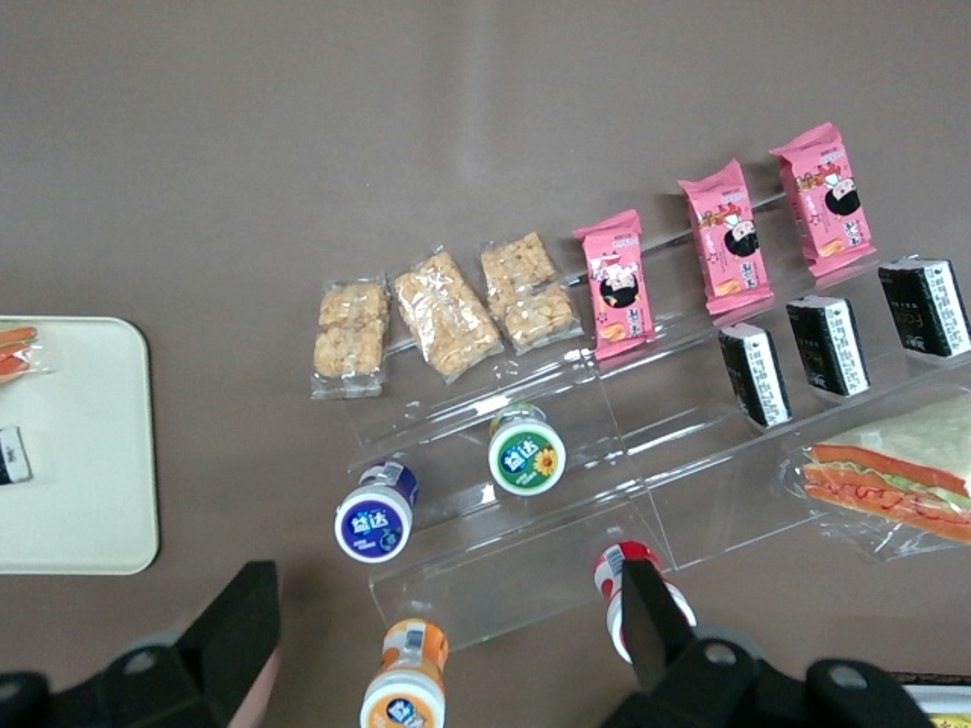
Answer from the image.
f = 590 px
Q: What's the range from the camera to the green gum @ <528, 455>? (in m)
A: The estimated depth of the green gum @ <528, 455> from the camera is 0.423 metres.
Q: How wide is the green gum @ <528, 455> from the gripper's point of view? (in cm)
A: In reality, the green gum @ <528, 455> is 5.6 centimetres wide.
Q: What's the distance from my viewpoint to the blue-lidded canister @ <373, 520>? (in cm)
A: The blue-lidded canister @ <373, 520> is at a depth of 42.7 centimetres.
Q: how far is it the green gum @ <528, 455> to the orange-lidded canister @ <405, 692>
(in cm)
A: The orange-lidded canister @ <405, 692> lies at a distance from the green gum @ <528, 455> of about 17.5 centimetres.
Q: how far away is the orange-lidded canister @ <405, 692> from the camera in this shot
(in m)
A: The z-distance from the camera to the orange-lidded canister @ <405, 692> is 0.377 metres.
